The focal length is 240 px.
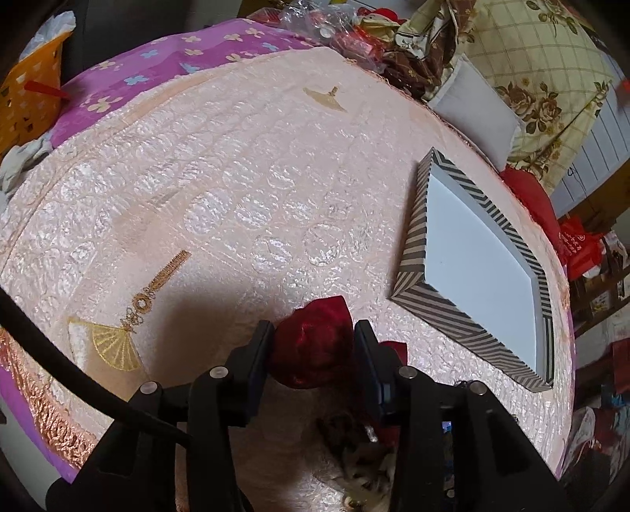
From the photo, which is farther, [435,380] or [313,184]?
[313,184]

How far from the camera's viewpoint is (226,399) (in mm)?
65

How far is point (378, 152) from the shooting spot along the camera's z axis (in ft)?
0.890

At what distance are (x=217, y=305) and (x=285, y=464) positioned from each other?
103 mm

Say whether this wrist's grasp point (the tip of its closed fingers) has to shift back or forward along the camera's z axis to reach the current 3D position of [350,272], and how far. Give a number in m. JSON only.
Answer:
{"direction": "forward", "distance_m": 0.045}

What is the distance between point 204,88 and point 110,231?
211 millimetres

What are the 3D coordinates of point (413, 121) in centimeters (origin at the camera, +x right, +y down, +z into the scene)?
(19.6, -28.5, 39.4)

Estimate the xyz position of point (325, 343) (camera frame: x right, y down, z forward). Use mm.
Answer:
(5, 35, 104)

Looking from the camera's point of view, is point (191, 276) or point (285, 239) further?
point (285, 239)

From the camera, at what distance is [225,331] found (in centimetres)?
12.6

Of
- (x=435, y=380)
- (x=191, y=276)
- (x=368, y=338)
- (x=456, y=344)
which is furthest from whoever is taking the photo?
(x=456, y=344)

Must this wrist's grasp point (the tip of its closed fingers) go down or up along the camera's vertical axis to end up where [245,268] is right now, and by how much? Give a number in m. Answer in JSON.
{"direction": "up", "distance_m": 0.032}

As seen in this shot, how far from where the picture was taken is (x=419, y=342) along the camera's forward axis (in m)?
0.172

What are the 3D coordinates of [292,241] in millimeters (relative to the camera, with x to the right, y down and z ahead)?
(-16, -16, 168)

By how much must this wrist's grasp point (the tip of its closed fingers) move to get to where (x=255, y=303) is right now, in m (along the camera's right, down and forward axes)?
(-0.035, -0.012, 0.009)

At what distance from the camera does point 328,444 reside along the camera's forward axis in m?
0.115

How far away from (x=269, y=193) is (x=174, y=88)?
19.3 centimetres

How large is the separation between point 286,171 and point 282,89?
174mm

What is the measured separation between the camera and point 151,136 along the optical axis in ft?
0.514

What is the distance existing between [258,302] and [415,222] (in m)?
0.150

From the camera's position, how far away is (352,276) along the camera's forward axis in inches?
6.85

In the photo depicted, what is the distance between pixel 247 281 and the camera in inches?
5.63

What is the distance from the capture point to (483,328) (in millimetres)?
152

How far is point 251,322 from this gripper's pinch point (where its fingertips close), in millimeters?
37

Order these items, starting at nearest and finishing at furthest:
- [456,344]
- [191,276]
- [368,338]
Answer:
[368,338]
[191,276]
[456,344]

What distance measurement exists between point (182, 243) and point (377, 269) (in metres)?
0.143
